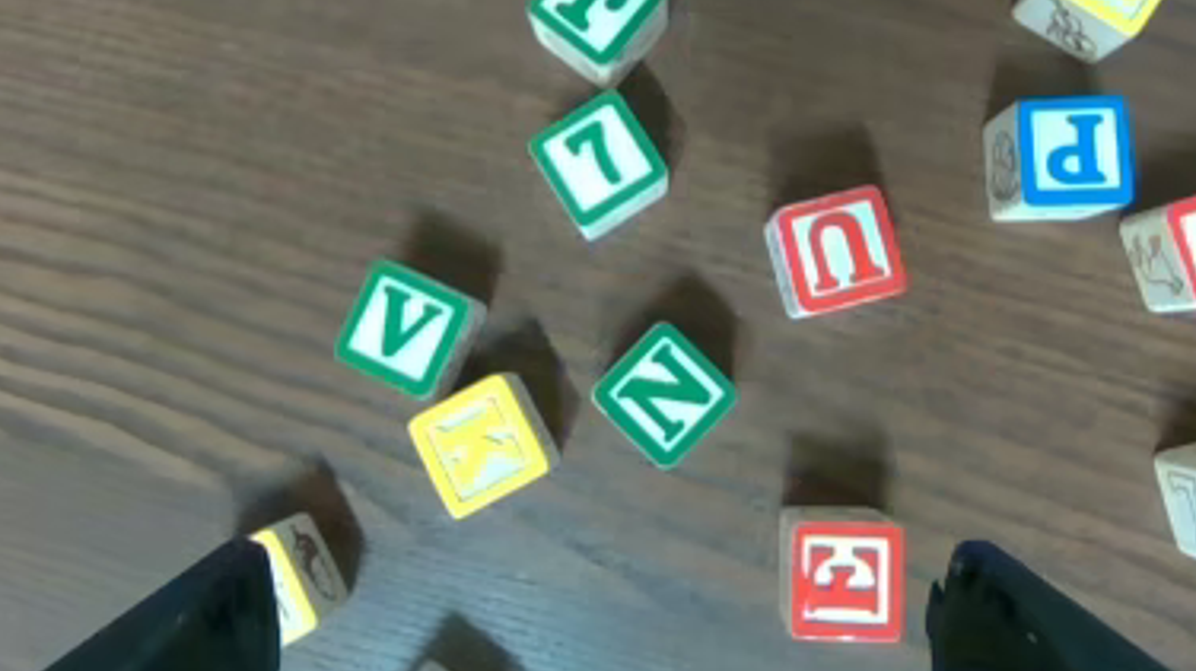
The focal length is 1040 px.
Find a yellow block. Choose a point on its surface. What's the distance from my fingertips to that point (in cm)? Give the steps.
Where the fingertips would meet: pixel (585, 602), depth: about 9.5 cm
Yellow block: pixel (478, 437), depth: about 28.2 cm
Ahead = object depth - fingertip depth = 28.2 - 9.5 = 18.7 cm
Right of the fingertips: about -3.1 cm
Down from the fingertips: about 2.1 cm
Total distance = sqrt(ahead^2 + right^2 + down^2) = sqrt(18.7^2 + (-3.1)^2 + 2.1^2) = 19.1 cm
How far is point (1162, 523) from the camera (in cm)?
29.7
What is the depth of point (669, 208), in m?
0.32
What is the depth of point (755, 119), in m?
0.32
